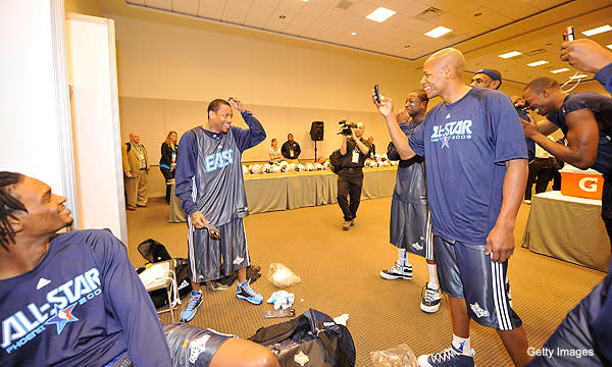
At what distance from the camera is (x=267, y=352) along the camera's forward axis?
105 centimetres

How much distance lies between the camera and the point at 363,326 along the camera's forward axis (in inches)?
79.5

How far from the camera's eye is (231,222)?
224 centimetres

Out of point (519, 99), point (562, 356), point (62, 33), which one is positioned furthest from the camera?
point (519, 99)

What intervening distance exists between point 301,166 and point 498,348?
193 inches

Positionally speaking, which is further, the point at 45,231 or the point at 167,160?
the point at 167,160

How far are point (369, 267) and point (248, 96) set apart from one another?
22.0ft

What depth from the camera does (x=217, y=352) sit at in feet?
3.46

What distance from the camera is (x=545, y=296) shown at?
2443 millimetres

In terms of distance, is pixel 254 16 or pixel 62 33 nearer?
pixel 62 33

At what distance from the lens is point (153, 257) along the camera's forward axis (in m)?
2.51

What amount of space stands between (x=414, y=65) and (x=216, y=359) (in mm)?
12089

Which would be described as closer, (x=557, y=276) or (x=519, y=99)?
(x=519, y=99)

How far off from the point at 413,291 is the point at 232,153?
7.01 feet

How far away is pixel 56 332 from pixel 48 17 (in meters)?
1.49

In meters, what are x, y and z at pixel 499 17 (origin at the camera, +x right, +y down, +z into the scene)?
(4.60, -3.94, 6.24)

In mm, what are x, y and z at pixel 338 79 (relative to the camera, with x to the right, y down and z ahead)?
(1184, -3851, 9664)

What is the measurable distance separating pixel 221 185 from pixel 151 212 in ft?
14.3

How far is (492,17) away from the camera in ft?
20.4

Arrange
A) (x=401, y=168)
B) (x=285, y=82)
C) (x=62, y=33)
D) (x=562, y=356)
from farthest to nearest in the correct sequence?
(x=285, y=82), (x=401, y=168), (x=62, y=33), (x=562, y=356)

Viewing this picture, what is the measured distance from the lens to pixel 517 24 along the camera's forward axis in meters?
6.54

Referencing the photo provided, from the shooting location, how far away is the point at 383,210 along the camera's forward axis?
223 inches

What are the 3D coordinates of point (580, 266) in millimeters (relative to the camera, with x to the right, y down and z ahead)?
(3172, 959, 3027)
